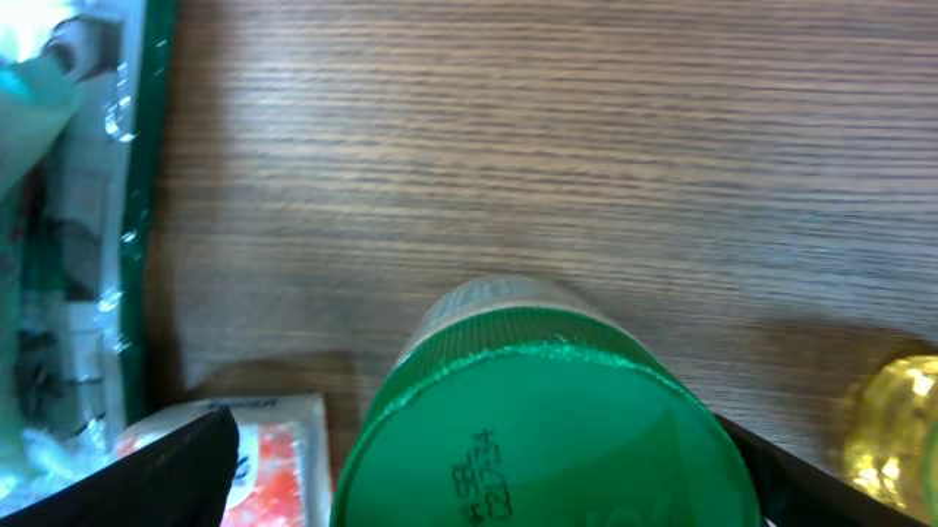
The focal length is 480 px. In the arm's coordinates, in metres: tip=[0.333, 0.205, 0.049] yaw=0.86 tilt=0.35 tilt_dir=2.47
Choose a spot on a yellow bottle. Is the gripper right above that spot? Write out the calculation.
Yellow bottle: pixel (890, 447)
Where the gripper would land: (463, 437)
Offset right in the picture ≈ 0.125 m
Offset up in the picture ≈ -0.022 m
Picture right, in the arm's axes = (cos(yaw), sin(yaw)) = (cos(0.86), sin(0.86)) = (0.652, 0.758)
Picture up, in the arm's axes = (-sin(yaw), cos(yaw)) = (-0.758, 0.652)
Move = offset right * picture right + offset up * picture up = 0.125 * (0.652, 0.758) + (-0.022) * (-0.758, 0.652) = (0.098, 0.080) m
Target = tip + move = (0.333, 0.205) + (0.098, 0.080) = (0.431, 0.285) m
Distance to move = sqrt(0.098^2 + 0.080^2) = 0.127 m
Lined up (within 0.02 m)? 0.127 >= 0.02, so no
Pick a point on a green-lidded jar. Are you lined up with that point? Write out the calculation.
Green-lidded jar: pixel (535, 429)
Where the gripper would land: (463, 437)
Offset right in the picture ≈ 0.011 m
Offset up in the picture ≈ 0.013 m
Picture right, in the arm's axes = (cos(yaw), sin(yaw)) = (cos(0.86), sin(0.86)) = (0.652, 0.758)
Picture up, in the arm's axes = (-sin(yaw), cos(yaw)) = (-0.758, 0.652)
Move = offset right * picture right + offset up * picture up = 0.011 * (0.652, 0.758) + 0.013 * (-0.758, 0.652) = (-0.003, 0.017) m
Target = tip + move = (0.333, 0.205) + (-0.003, 0.017) = (0.330, 0.222) m
Distance to move = sqrt((-0.003)^2 + 0.017^2) = 0.017 m
Lined up (within 0.02 m)? 0.017 < 0.02, so yes
